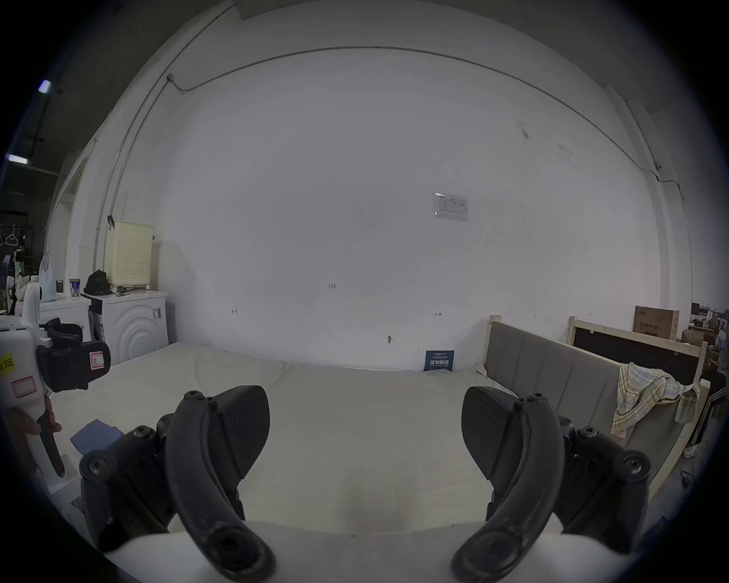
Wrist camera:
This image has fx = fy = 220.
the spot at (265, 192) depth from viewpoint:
1.189 meters.
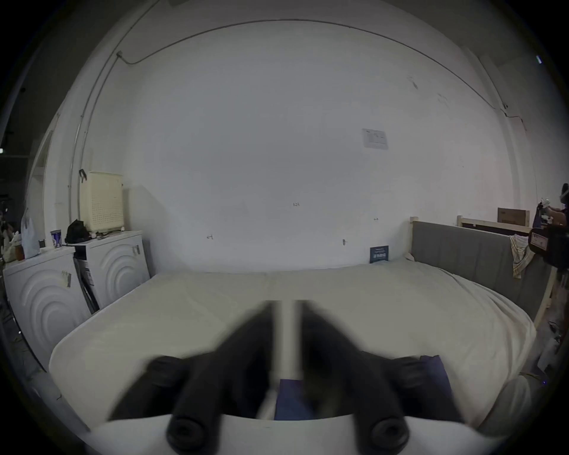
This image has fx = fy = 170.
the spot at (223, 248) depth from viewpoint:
1.173 meters.
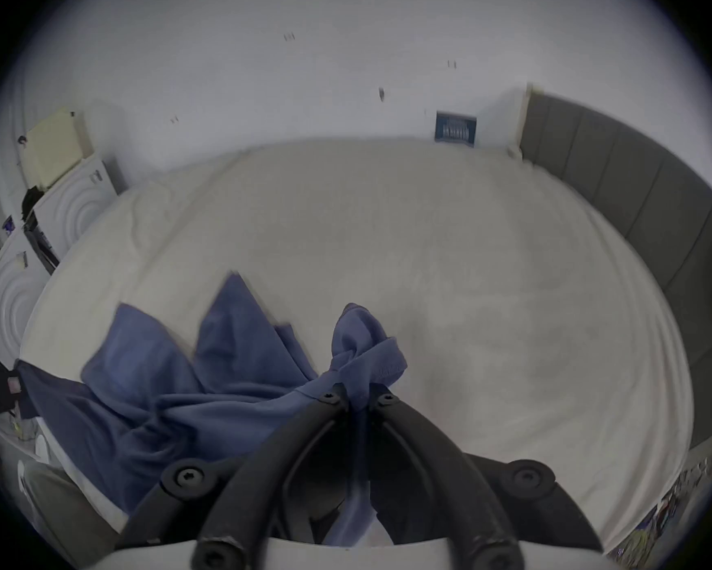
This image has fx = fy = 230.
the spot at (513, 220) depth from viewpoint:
0.346 meters.
